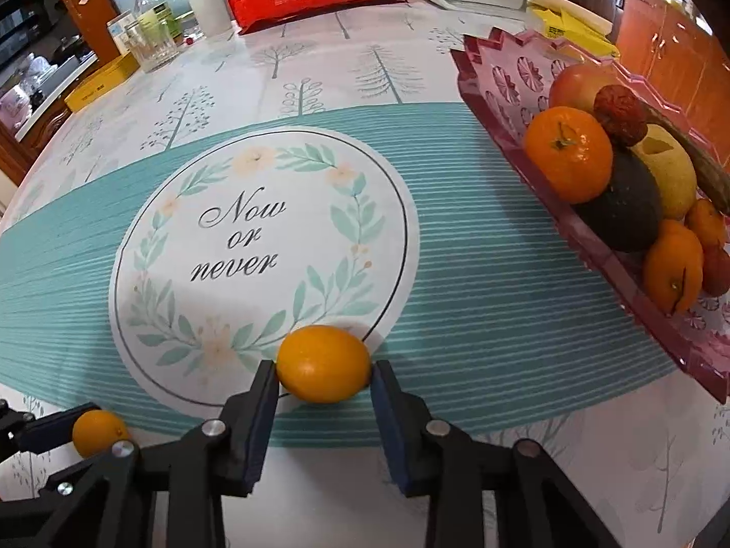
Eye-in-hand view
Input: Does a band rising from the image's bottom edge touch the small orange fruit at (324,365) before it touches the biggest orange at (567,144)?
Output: yes
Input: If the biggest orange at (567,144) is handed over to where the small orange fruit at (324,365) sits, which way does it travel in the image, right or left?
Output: left
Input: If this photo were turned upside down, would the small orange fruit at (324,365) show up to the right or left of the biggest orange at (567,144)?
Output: right
